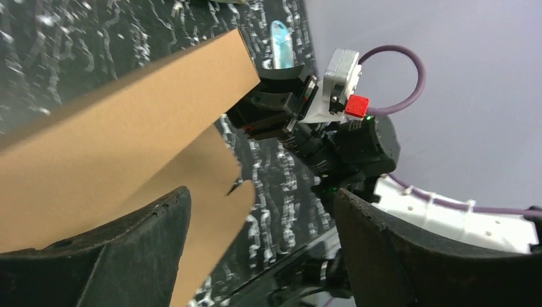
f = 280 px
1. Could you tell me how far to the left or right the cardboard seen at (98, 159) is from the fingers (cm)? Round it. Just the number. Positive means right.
-11
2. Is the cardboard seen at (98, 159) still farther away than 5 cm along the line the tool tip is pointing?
no
